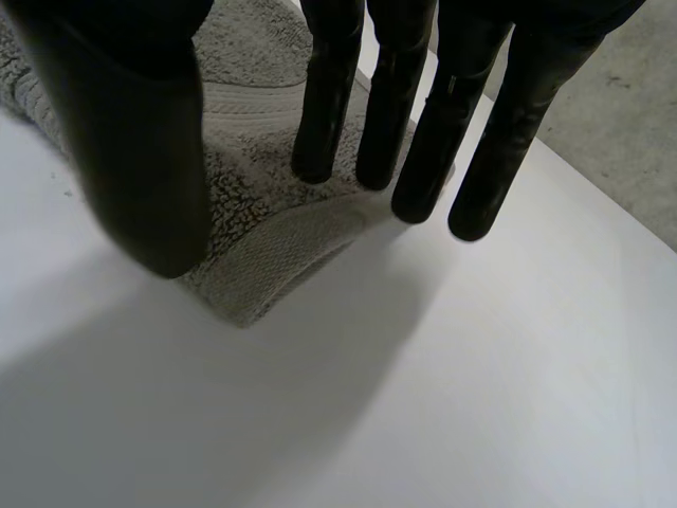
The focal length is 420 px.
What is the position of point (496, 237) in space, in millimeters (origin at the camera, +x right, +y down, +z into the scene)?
(101, -8, 260)

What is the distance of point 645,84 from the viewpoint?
1.672 feet

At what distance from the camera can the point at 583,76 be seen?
1.763 feet

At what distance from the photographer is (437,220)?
23.2 cm

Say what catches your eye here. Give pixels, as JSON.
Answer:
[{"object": "towel", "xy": [266, 255]}]

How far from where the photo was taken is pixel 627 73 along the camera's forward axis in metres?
0.514

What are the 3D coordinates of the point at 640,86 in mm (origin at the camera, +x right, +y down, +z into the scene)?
(380, -204, 513)

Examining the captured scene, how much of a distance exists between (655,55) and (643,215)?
0.655ft

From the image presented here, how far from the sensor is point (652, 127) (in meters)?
0.522

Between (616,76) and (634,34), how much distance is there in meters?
0.047

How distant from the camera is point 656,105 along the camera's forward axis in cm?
51.2

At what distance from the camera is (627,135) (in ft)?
1.763

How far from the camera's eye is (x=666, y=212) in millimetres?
546
